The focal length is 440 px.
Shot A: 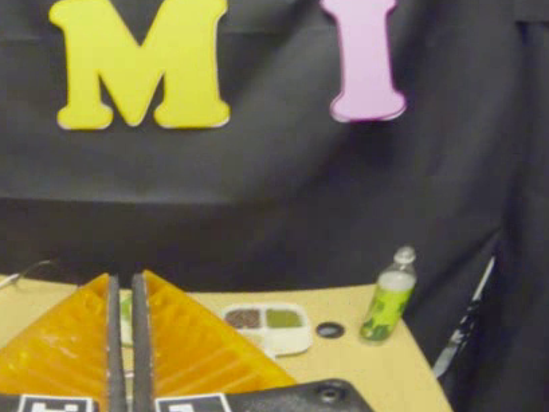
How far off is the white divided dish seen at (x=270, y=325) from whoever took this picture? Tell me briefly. Roughly 0.768 m from the viewpoint.
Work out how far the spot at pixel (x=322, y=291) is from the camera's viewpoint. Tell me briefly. 0.909 m, roughly.
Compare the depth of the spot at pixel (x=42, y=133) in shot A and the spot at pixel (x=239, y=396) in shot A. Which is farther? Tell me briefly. the spot at pixel (x=42, y=133) in shot A
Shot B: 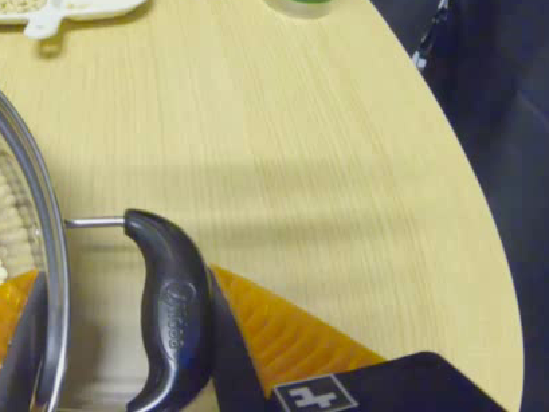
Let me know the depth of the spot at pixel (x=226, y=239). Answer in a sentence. The depth is 0.214 m.
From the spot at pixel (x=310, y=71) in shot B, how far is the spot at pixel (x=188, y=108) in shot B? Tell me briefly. Roughly 0.093 m in a straight line.
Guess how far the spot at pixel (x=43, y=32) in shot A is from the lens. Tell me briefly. Maybe 0.696 m.
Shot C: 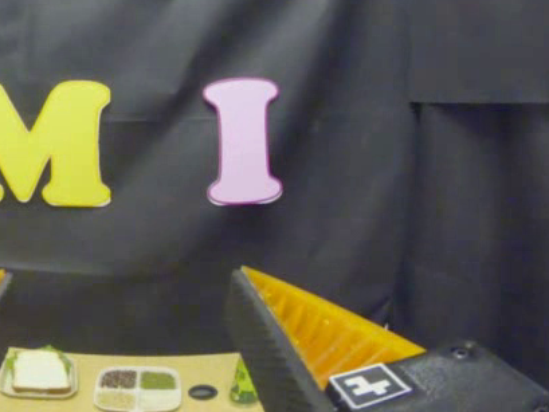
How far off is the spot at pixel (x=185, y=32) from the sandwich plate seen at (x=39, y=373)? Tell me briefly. roughly 0.853 m
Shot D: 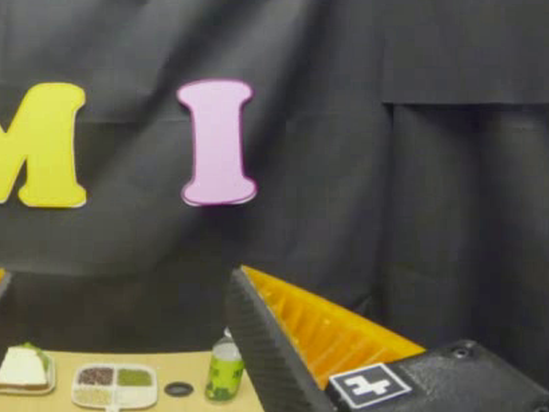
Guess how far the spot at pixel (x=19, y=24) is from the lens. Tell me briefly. Maybe 0.730 m.
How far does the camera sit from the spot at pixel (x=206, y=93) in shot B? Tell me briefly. 0.257 m.
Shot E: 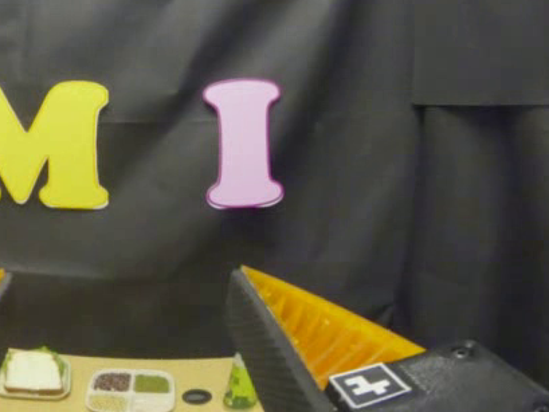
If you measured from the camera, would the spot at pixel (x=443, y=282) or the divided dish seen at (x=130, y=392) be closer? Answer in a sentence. The nearer one is the divided dish seen at (x=130, y=392).
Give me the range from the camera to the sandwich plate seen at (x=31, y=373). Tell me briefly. Looks like 0.673 m.
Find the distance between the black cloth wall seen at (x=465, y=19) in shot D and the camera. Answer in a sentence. I'd say 0.768 m.
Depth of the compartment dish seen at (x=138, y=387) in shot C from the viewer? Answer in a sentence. The depth is 0.747 m.
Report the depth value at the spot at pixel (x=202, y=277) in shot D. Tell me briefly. 1.018 m.
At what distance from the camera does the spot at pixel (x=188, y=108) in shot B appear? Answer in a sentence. The depth is 0.249 m.
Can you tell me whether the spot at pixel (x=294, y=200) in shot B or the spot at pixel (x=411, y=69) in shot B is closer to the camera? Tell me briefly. Should be the spot at pixel (x=294, y=200) in shot B.
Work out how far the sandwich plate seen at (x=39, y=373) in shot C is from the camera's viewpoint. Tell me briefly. Maybe 0.682 m.
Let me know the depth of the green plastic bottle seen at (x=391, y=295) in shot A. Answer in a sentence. I'd say 0.672 m.
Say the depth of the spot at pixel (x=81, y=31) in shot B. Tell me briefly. Somewhere near 0.262 m.
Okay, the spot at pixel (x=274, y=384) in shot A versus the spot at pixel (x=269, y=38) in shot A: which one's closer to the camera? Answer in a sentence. The spot at pixel (x=274, y=384) in shot A is nearer.
